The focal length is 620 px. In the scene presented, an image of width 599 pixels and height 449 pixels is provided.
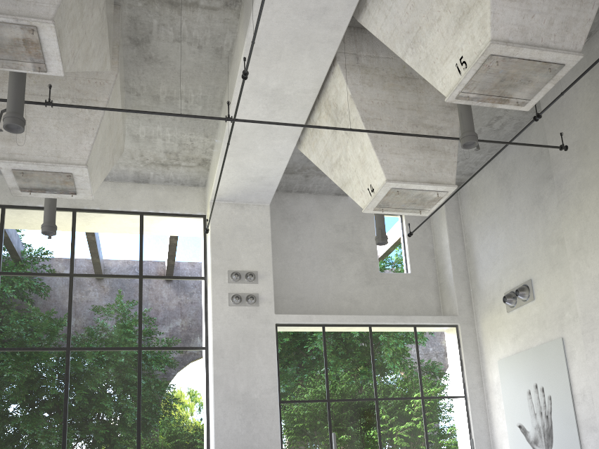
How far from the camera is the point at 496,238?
14.3 metres

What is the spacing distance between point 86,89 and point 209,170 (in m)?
5.61

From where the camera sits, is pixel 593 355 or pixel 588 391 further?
pixel 588 391

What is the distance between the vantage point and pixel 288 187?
51.7 ft

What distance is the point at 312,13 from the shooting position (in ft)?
30.2

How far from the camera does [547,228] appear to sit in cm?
1249

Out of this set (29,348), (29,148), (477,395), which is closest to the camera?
(29,148)

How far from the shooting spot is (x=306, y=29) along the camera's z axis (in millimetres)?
9492

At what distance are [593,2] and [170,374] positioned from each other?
27106 mm

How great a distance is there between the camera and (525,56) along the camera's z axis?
23.7ft

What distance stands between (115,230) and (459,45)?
2401 centimetres

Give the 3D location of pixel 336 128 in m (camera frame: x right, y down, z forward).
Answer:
(0.55, -1.41, 9.43)

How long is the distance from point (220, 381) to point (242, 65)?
21.2 ft

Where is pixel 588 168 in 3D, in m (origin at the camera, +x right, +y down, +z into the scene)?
(5.00, -0.95, 10.81)

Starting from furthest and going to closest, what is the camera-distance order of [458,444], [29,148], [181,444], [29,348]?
1. [458,444]
2. [181,444]
3. [29,348]
4. [29,148]

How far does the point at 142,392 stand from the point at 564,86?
2123 centimetres

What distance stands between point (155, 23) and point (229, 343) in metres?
6.46

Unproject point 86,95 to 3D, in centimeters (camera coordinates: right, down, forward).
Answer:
(-302, -181, 921)

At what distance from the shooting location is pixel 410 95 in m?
10.3

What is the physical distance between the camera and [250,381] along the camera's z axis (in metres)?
13.0

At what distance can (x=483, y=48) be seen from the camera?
7.15 metres

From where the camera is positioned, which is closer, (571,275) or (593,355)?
(593,355)

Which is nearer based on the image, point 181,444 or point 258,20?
point 258,20
